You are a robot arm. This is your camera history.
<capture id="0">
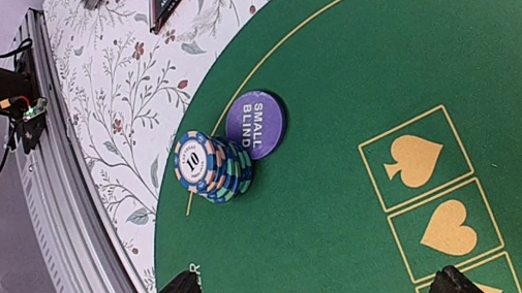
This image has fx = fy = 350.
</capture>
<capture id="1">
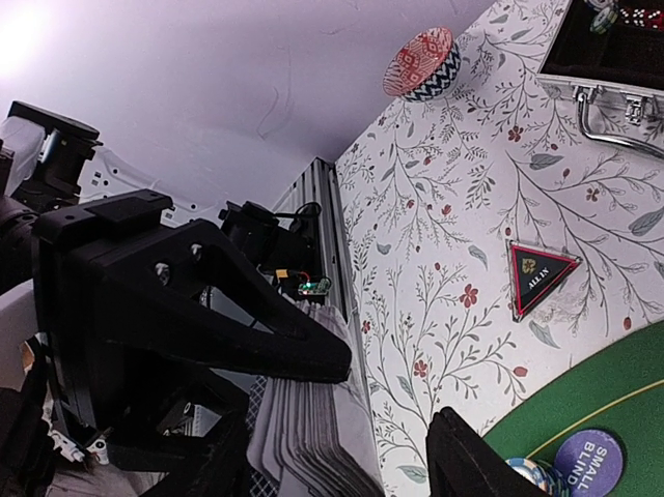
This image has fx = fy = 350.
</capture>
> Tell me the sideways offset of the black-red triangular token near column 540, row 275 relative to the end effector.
15.4 centimetres to the right
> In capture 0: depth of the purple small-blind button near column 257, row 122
23.3 centimetres
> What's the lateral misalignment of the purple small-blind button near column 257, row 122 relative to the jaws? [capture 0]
3.7 centimetres to the left
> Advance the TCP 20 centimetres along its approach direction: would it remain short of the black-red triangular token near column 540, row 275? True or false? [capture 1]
False
